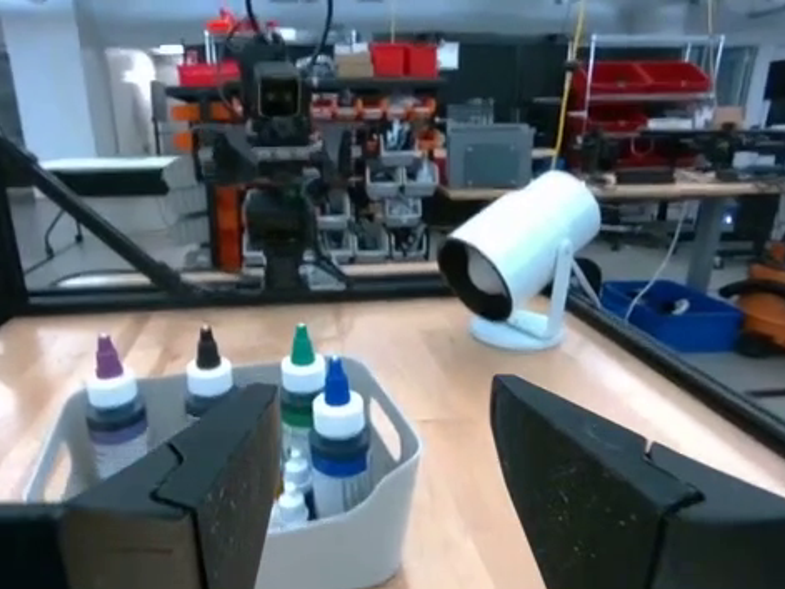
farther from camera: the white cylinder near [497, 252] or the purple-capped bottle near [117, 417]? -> The white cylinder
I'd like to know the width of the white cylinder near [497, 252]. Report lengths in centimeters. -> 9.9 cm
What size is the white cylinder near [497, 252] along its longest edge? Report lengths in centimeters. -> 17.4 cm
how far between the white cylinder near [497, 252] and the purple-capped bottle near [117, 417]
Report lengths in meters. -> 0.380 m
